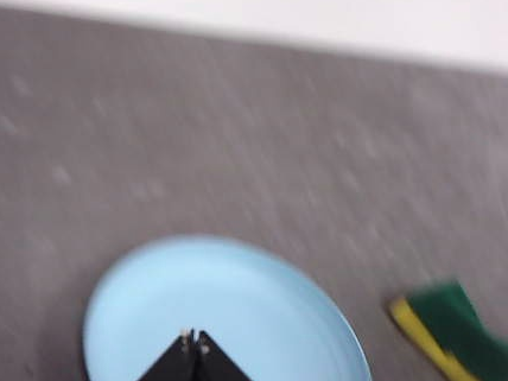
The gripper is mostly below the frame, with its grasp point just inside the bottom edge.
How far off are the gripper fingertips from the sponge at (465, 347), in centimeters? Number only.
38.2
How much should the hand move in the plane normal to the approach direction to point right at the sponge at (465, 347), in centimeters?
right 21.6; down 16.0
